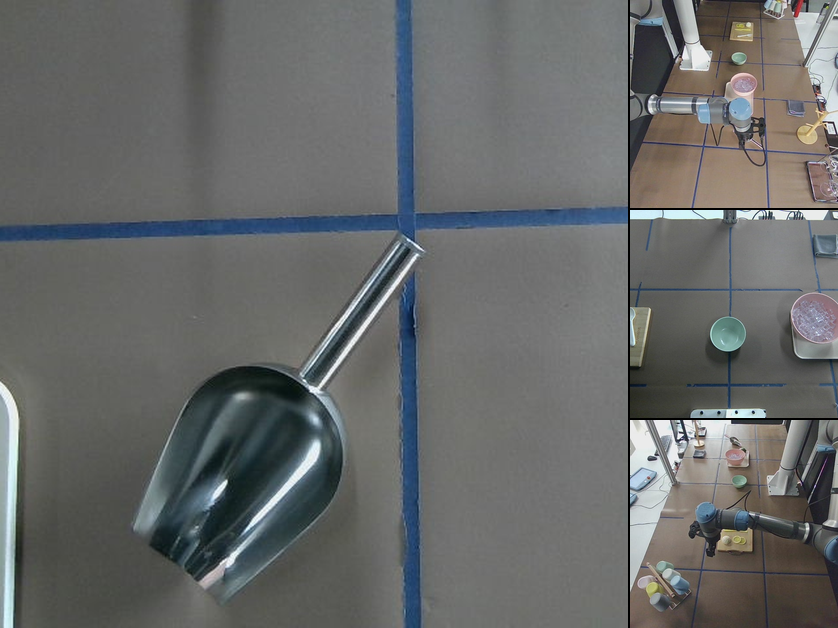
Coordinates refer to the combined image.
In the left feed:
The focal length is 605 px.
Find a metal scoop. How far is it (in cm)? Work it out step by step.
Location: (242, 483)
Edges: (172, 560), (421, 247)
Apparent size = √((421 - 172)² + (560 - 247)²) = 400 px
Real size ≈ 23.4 cm
Distance = focal length × real size / apparent size = 605 × 23.4 / 400 = 35.4 cm
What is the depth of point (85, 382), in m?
0.382
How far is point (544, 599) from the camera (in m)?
0.357
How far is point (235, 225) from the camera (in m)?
0.382
